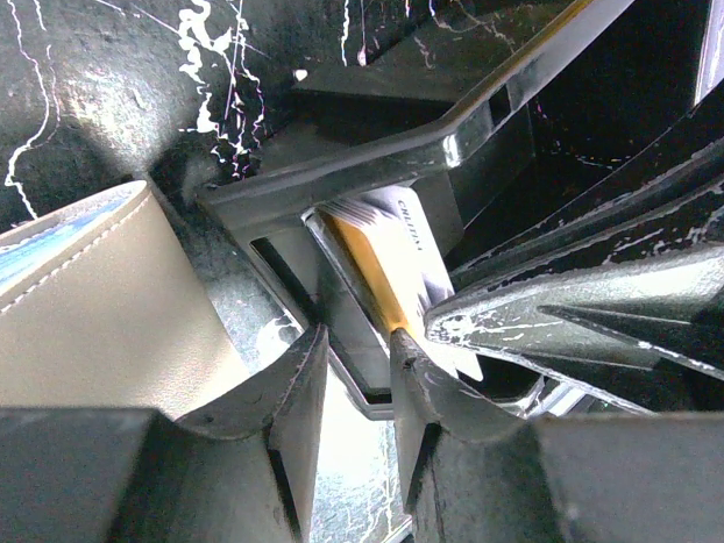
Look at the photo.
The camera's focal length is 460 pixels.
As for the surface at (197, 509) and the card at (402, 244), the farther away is the card at (402, 244).
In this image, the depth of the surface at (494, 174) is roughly 23.4cm.
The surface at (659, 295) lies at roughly 10.0cm from the camera.
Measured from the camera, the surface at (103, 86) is 11.8cm away.
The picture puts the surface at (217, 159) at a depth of 14.3cm.
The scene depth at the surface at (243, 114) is 14.4cm.
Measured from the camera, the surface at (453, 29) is 15.3cm away.
